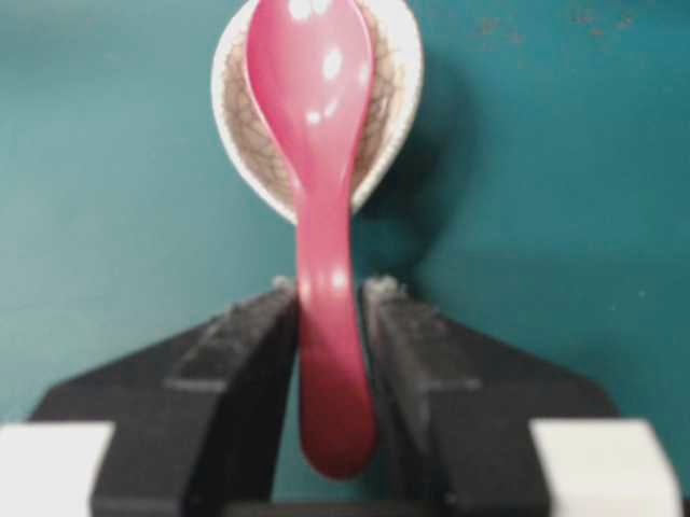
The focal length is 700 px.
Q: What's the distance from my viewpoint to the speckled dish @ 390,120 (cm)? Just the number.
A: 19.9
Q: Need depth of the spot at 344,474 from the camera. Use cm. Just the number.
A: 15.0
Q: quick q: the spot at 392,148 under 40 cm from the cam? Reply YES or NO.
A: YES
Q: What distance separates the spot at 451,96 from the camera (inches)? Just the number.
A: 9.0
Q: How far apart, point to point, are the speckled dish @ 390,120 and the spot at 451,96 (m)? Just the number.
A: 0.039
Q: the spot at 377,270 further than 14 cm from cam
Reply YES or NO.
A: YES
